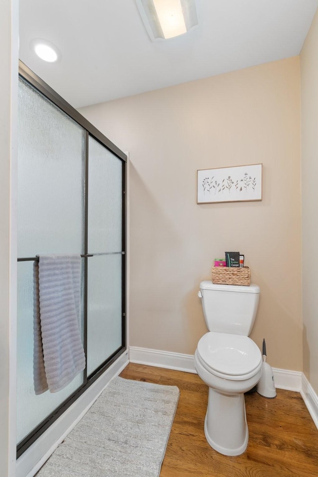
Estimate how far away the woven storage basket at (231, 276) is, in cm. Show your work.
Endpoints: (211, 276), (250, 276)
Real size ≈ 29.3 cm
Size in the image = 250 - 211 = 39 px
Focal length ≈ 230 px
Depth = focal length · real size / size in the image = 230 · 29.3 / 39 = 172.8 cm
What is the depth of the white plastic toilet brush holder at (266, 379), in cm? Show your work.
Endpoints: (263, 355), (270, 398)
Real size ≈ 31.6 cm
Size in the image = √((270 - 263)² + (398 - 355)²) = 44 px
Depth = focal length · real size / size in the image = 230 · 31.6 / 44 = 165.2 cm
